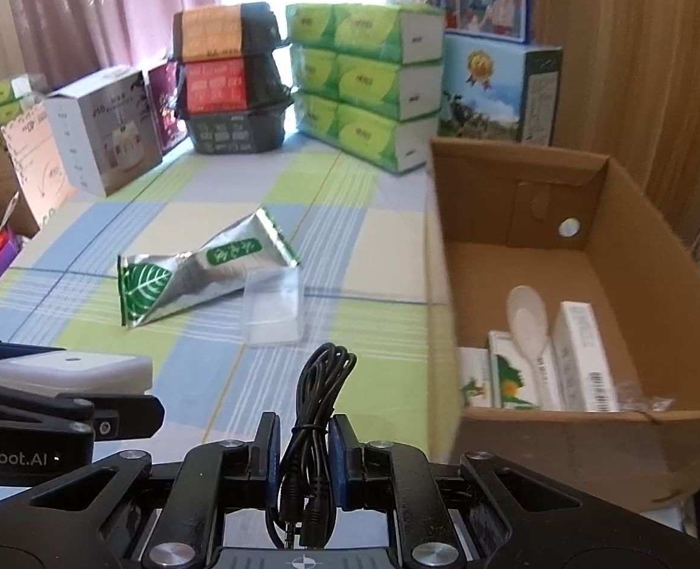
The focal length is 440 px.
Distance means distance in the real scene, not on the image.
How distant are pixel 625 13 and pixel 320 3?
52.9 cm

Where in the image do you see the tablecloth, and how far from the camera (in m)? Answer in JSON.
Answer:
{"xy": [197, 370], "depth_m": 0.382}

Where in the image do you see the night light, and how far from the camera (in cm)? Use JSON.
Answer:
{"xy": [74, 370], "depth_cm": 15.3}

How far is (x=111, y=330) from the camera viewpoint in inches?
16.64

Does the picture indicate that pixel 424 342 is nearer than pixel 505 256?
Yes

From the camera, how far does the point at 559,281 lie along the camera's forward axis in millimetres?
463

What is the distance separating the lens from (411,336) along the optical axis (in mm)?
414

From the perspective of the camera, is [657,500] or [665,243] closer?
[657,500]

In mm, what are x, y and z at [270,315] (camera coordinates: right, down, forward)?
(-77, 30, 436)

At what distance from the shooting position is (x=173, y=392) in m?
0.362

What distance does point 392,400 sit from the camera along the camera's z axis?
358 mm

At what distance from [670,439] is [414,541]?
220mm

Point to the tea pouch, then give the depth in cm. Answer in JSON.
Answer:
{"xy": [200, 271], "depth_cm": 43.9}

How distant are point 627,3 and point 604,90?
178 millimetres

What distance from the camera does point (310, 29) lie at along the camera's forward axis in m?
0.631

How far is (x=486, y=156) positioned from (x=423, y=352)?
215 mm

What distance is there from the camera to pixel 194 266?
17.17 inches

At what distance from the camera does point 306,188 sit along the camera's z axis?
633mm

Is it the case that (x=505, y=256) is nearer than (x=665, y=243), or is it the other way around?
(x=665, y=243)

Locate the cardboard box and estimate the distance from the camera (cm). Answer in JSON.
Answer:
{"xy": [442, 286], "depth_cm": 27.3}

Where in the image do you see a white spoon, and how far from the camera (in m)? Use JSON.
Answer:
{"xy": [529, 322], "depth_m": 0.357}

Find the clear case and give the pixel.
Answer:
(275, 307)

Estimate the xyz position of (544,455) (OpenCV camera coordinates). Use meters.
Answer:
(0.104, 0.087, 0.209)
